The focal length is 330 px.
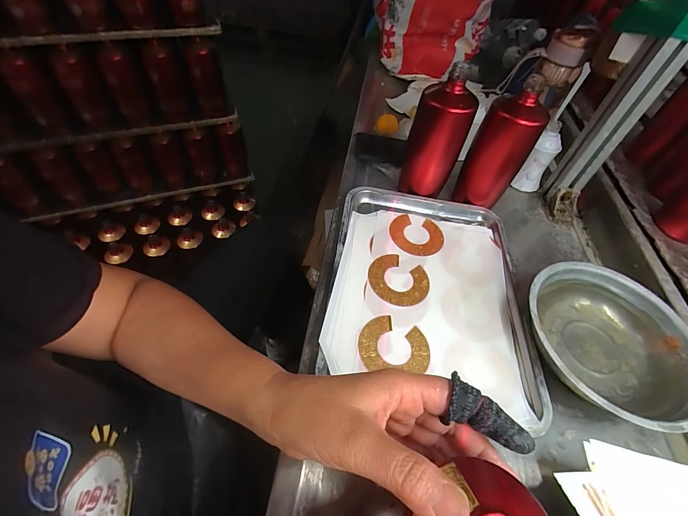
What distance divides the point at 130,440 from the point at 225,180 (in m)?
0.975

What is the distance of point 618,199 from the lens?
1.921 feet

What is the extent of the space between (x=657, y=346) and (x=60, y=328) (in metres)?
0.638

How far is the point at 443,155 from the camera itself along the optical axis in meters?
0.508

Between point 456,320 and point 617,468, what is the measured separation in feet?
0.640

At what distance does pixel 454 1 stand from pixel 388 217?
2.137 ft

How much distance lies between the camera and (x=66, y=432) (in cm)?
20.1

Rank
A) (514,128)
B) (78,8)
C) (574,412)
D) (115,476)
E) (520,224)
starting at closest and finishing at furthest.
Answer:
(115,476)
(574,412)
(514,128)
(520,224)
(78,8)

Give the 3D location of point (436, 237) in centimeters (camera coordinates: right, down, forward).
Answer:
(14.6, -3.2, 51.4)

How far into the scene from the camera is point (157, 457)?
0.305 meters

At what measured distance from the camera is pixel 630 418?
31.8 cm

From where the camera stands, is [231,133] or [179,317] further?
[231,133]

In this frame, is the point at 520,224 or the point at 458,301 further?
the point at 520,224

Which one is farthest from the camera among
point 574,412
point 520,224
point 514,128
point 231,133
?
point 231,133

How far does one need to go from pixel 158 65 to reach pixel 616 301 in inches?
41.38

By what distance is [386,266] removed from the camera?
464mm

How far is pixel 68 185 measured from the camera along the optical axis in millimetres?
926

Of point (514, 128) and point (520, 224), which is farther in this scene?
point (520, 224)

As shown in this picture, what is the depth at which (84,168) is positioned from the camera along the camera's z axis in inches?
36.50

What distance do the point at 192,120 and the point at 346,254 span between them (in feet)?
2.459

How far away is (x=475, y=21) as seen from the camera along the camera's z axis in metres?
0.804

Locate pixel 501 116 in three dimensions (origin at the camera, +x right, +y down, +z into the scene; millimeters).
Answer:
(227, -205, 471)

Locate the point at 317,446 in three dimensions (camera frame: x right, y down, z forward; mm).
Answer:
(-14, 101, 174)
